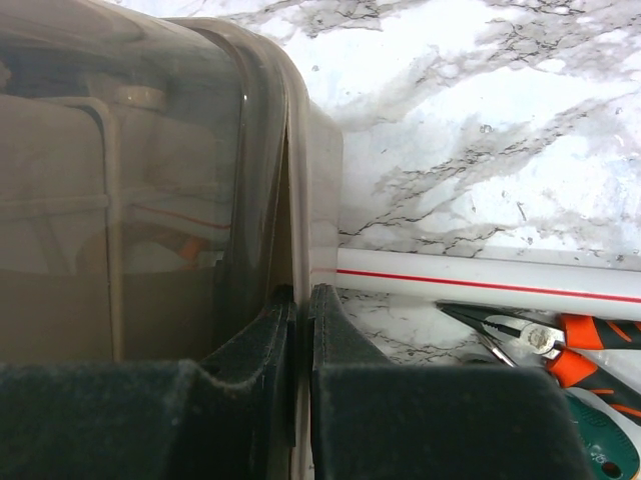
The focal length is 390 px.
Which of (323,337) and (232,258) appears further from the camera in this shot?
(232,258)

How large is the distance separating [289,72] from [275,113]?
0.52 inches

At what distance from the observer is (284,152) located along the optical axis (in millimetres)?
125

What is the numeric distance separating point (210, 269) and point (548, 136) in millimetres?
195

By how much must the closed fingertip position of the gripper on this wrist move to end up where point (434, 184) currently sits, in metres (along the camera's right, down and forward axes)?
(0.074, -0.055, 0.090)

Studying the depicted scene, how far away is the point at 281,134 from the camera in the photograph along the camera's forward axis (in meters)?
0.12

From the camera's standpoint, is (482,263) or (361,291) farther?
(361,291)

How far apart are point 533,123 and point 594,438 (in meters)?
0.17

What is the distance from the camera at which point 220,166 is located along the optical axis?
0.14 meters

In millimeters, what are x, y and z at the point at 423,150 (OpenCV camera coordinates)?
(61, -56, 240)

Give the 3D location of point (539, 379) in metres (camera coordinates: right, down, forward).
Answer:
(0.019, 0.012, 0.034)

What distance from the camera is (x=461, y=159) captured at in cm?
23.3

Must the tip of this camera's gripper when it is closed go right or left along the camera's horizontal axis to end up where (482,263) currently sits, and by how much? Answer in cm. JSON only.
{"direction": "right", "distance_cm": 9.4}

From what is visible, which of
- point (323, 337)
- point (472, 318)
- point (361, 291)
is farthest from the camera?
point (361, 291)

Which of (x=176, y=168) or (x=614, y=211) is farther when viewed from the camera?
(x=614, y=211)

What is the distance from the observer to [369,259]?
0.23 meters

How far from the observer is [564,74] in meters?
0.21

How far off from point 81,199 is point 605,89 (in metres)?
0.25

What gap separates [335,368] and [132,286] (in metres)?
0.12

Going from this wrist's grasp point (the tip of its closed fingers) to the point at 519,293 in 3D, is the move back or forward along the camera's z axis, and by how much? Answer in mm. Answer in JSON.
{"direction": "forward", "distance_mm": 57}

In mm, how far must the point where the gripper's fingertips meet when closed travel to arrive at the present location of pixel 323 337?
58

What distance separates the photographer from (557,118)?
0.22 m

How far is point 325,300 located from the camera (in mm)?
121

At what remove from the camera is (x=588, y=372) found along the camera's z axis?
0.21 m

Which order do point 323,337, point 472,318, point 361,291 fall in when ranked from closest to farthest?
point 323,337, point 472,318, point 361,291

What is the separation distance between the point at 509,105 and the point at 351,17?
11.1 cm

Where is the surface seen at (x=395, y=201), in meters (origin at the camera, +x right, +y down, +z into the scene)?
(0.045, -0.026, 0.248)
